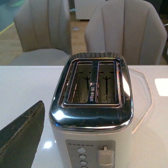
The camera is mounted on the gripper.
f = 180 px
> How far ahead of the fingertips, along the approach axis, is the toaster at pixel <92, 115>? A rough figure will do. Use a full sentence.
To be level with the toaster at pixel <92, 115>, the gripper must still advance 13 centimetres.
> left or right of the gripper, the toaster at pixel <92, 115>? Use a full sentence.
The side of the gripper that the toaster at pixel <92, 115> is on is the left.
